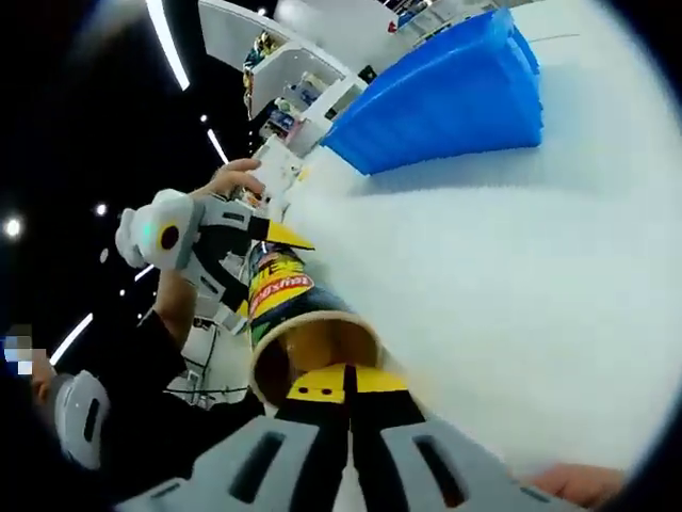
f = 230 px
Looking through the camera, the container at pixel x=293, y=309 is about 0.09 meters away.
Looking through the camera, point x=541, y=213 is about 0.08 meters away.
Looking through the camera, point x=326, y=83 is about 0.98 meters away.
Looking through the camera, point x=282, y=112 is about 1.04 meters away.
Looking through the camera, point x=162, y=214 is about 0.14 meters away.
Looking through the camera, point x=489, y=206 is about 0.11 meters away.
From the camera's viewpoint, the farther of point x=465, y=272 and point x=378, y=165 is point x=378, y=165.
